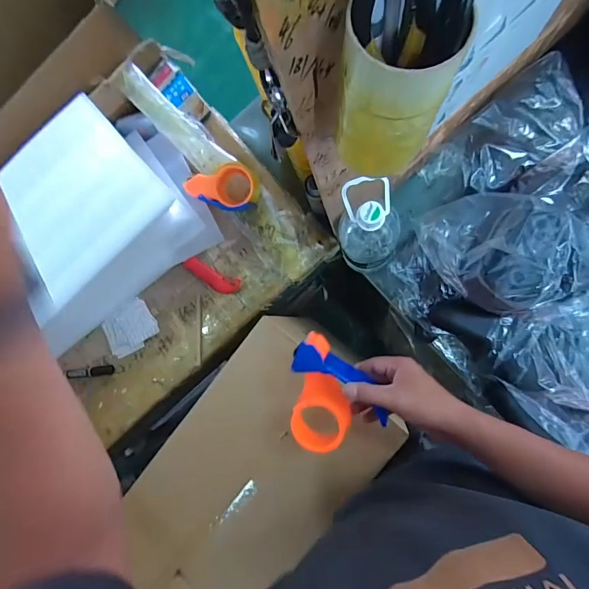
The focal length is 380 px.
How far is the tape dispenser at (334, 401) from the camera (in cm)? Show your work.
Endpoints: (315, 331), (315, 453)
Actual span ≈ 16.6 cm
Span in the image = 453 - 331 = 122 px
Distance = focal length · actual span / span in the image = 380 · 16.6 / 122 = 51.7 cm
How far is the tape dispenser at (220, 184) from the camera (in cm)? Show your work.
Endpoints: (183, 186), (255, 186)
Actual span ≈ 14.4 cm
Span in the image = 255 - 183 = 72 px
Distance = focal length · actual span / span in the image = 380 · 14.4 / 72 = 76.0 cm
